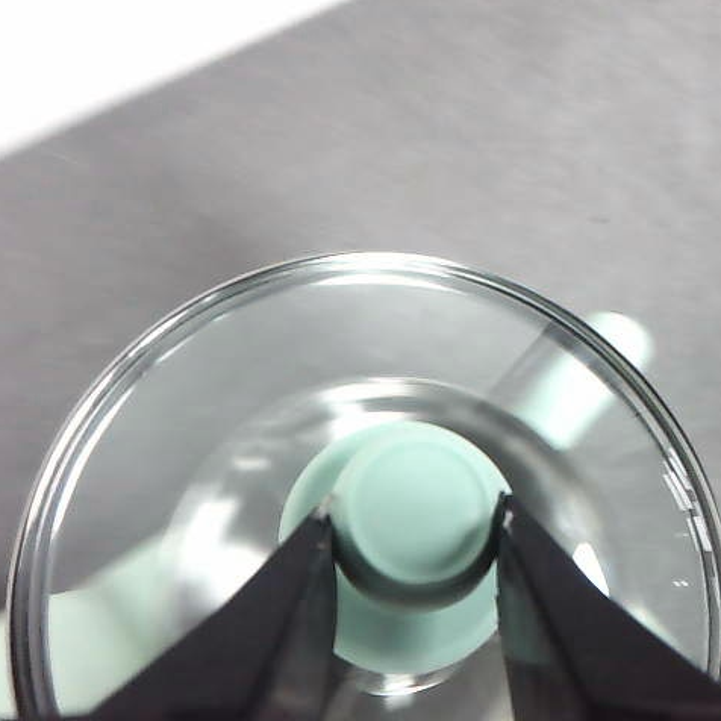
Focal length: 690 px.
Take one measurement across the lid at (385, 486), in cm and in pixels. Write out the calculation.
Real size ≈ 14.8 cm
Endpoints: (36, 482), (707, 490)
Apparent size = √((707 − 36)² + (490 − 482)²) = 671 px
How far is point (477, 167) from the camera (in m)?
0.502
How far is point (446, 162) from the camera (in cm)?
50.1
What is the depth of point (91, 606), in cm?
28.3
